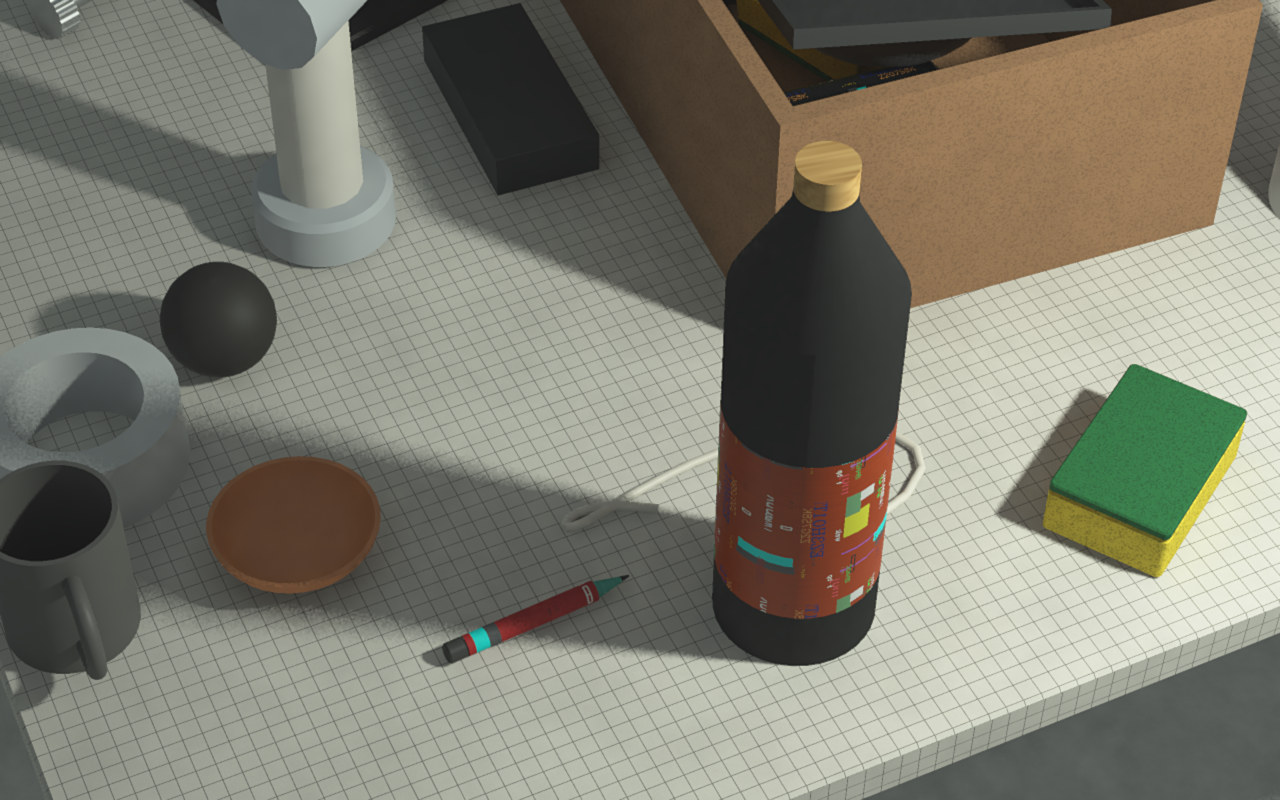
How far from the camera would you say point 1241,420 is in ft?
4.68

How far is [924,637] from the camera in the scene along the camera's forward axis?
4.482 ft

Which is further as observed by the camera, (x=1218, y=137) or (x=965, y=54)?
(x=965, y=54)

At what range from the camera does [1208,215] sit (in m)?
1.58

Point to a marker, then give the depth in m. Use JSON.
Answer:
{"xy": [528, 618], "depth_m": 1.360}

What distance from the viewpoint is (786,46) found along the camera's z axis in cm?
168.1

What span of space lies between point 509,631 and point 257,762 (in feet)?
0.49

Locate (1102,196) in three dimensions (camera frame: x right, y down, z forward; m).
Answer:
(0.275, -0.121, 1.533)

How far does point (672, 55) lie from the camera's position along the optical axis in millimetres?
1539

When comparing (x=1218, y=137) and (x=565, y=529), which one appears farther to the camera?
(x=1218, y=137)

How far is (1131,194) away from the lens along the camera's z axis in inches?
60.71

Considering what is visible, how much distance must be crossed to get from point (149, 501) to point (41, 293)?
0.20 meters

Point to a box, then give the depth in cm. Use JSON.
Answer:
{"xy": [510, 99], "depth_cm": 162.4}

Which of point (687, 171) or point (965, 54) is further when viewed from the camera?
point (965, 54)

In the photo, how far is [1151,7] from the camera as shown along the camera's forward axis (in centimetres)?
156.7

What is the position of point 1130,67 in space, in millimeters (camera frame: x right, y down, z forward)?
(279, -189, 1464)

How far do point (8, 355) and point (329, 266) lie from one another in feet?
0.69

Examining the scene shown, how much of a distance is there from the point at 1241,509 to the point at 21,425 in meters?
0.68

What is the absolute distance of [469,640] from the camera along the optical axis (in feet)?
4.42
